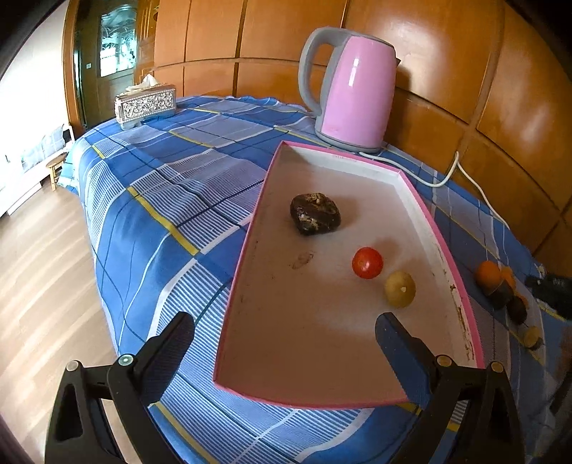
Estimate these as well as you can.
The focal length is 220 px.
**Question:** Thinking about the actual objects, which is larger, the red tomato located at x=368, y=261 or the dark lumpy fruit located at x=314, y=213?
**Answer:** dark lumpy fruit

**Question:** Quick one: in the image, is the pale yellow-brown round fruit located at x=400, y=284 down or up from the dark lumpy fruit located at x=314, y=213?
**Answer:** down

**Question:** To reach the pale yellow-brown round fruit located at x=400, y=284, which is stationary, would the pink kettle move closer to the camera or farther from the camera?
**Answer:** closer

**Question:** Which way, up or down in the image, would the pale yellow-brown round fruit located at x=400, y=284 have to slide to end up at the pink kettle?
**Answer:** up

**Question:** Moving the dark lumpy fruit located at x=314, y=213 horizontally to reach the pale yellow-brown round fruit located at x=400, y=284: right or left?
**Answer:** right

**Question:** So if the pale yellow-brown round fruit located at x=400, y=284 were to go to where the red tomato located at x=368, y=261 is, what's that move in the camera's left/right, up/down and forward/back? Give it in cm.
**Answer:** left by 2.3, then up by 1.7, then forward by 1.2

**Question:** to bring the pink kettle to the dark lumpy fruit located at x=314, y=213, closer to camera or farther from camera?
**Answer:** closer

